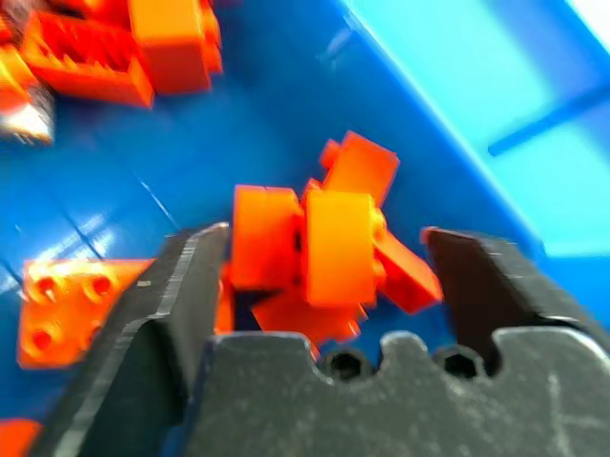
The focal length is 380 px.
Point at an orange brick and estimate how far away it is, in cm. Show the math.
Position in the image: (268, 211)
Edges: (264, 289), (268, 188)
Apparent size = √((268 − 264)² + (289 − 188)²) = 101 px
True size ≈ 3.3 cm
Distance = focal length × true size ÷ apparent size = 380 × 3.3 ÷ 101 = 12.4 cm
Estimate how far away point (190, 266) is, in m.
0.074
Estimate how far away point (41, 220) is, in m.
0.128
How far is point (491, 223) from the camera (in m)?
0.137
